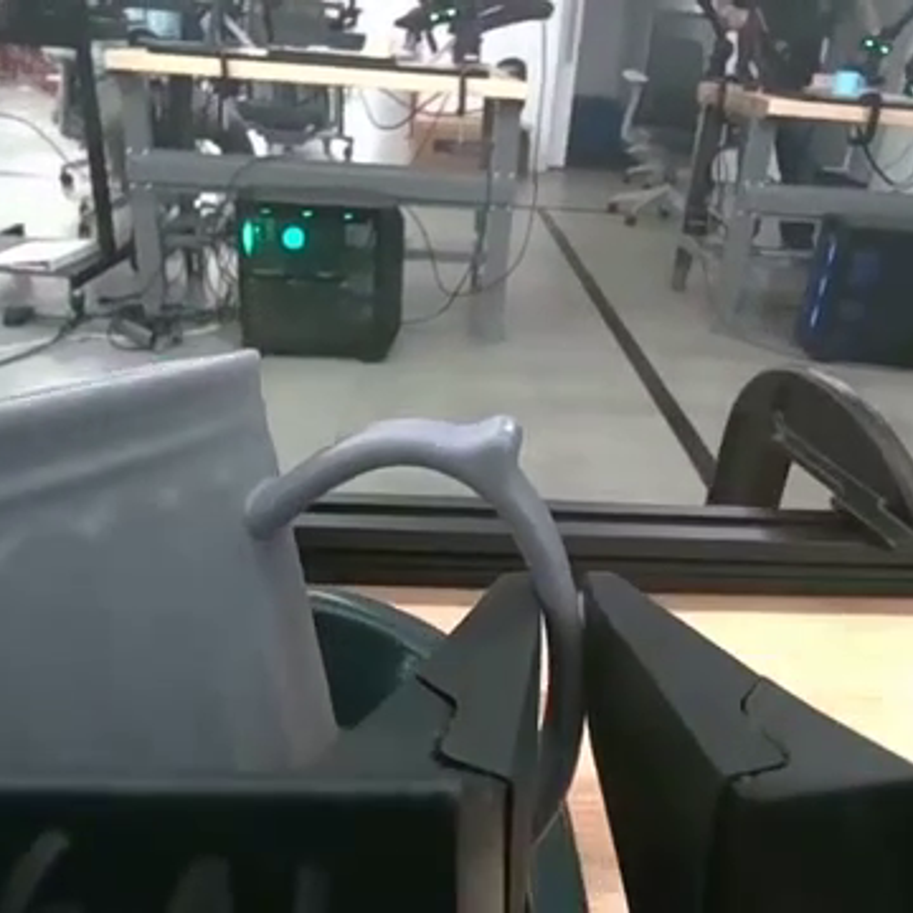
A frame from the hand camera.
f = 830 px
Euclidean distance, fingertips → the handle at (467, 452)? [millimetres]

About 28 mm.

